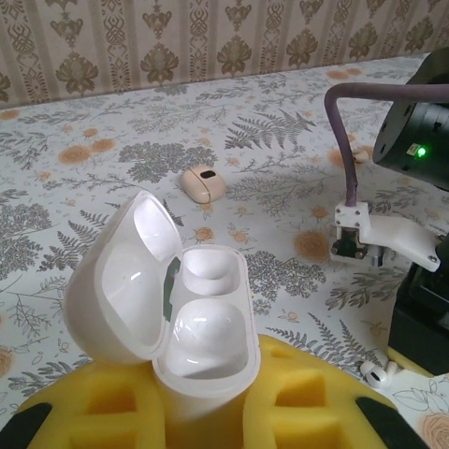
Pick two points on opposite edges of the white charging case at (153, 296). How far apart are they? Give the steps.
Physical span ≈ 3.9 cm
Endpoints: (88, 251), (258, 369)
Span in the image = sqrt((258 - 88)^2 + (369 - 251)^2) = 207 px
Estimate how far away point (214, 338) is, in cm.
7.9
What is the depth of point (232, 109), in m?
0.580
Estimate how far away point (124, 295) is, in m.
0.068
